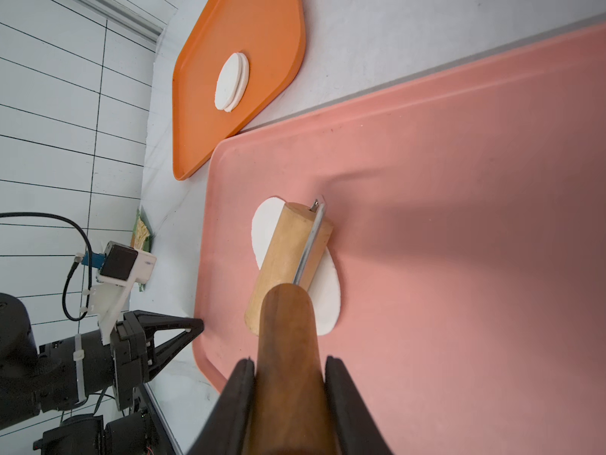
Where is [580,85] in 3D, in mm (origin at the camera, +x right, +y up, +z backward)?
(119, 56, -114)

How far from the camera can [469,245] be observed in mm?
136

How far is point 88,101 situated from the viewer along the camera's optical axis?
55.9 centimetres

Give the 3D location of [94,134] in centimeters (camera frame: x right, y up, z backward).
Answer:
(-48.5, 20.0, -57.3)

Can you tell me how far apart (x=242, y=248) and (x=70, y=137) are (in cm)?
56.1

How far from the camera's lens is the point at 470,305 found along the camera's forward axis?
0.134m

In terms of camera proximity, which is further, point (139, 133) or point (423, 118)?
point (139, 133)

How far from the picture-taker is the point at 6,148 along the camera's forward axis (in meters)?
0.478

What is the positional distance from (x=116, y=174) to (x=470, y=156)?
28.57 inches

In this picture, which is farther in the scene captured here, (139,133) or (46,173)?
(139,133)

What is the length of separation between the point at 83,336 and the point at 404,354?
0.289m

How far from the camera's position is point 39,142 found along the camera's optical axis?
510 mm

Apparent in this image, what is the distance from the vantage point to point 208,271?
12.76 inches

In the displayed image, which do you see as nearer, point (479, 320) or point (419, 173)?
point (479, 320)

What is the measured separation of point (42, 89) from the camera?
20.01 inches

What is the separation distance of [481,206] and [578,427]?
9.2 centimetres

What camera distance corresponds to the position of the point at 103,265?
0.242 metres
